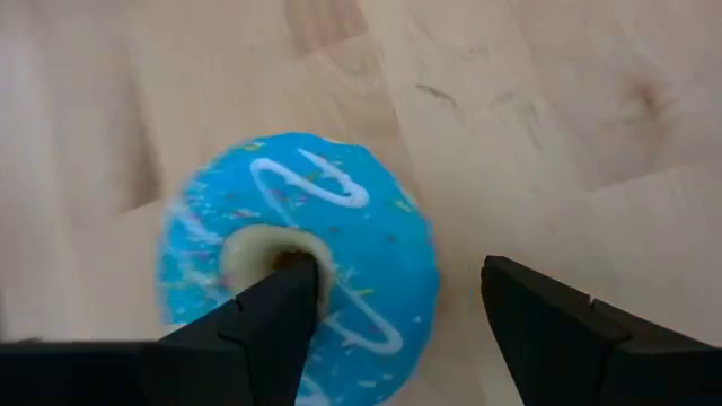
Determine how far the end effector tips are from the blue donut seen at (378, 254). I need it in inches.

0.7

